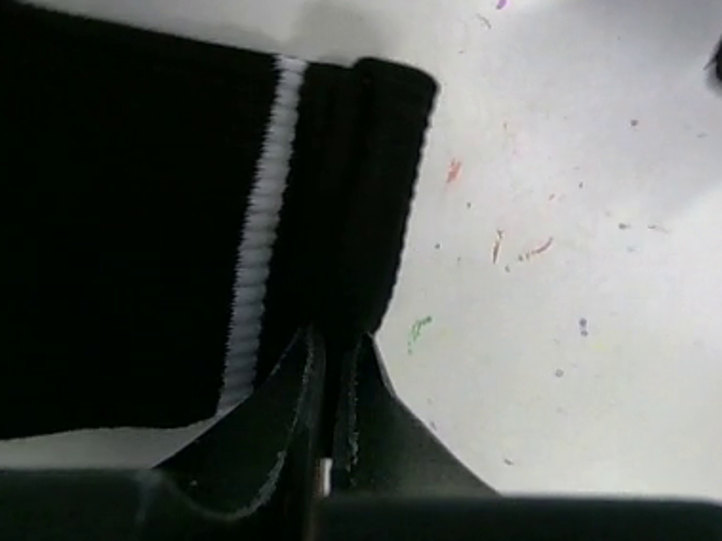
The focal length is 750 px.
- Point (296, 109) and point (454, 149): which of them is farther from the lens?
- point (454, 149)
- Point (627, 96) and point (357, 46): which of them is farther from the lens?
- point (627, 96)
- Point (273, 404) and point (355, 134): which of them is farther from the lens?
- point (355, 134)
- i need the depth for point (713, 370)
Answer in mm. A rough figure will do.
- 282 millimetres
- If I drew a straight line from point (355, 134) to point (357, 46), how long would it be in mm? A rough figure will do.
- 22 millimetres
